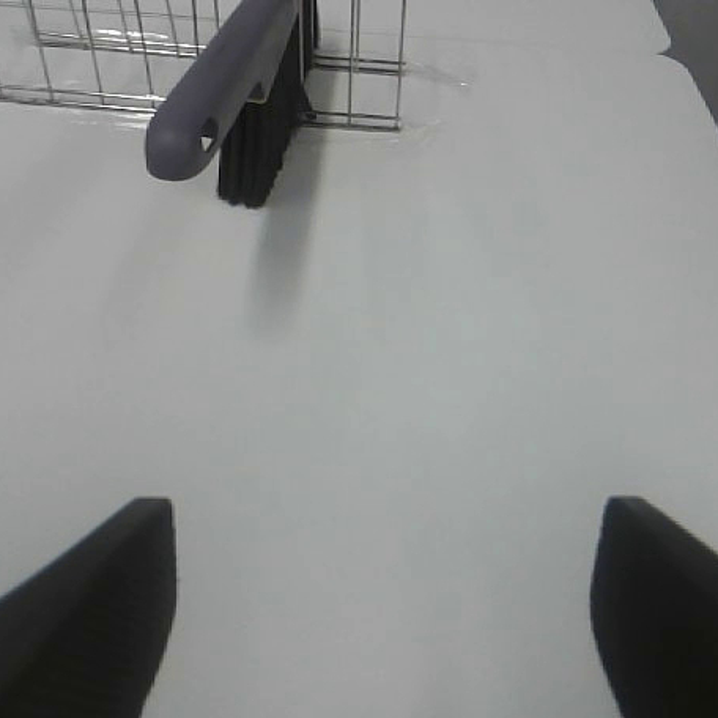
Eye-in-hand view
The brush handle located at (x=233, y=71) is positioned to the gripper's left.
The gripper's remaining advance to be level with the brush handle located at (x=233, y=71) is 315 mm.
